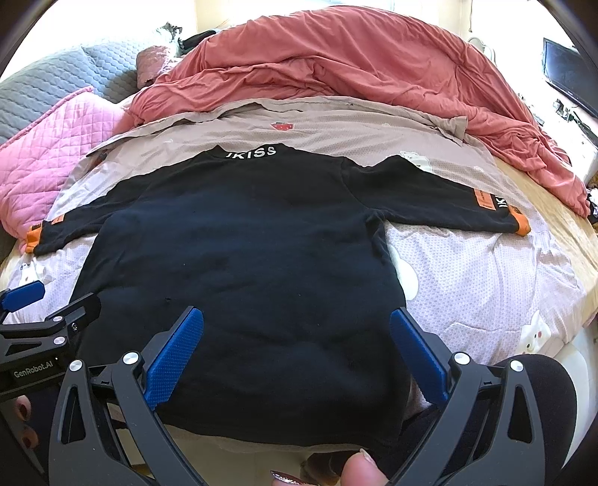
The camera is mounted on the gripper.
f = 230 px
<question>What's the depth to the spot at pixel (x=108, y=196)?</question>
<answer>Approx. 0.348m</answer>
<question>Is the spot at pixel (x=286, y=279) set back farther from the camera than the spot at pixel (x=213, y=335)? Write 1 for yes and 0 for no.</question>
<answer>1</answer>
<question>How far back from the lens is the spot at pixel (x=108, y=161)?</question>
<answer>Approx. 0.456m</answer>
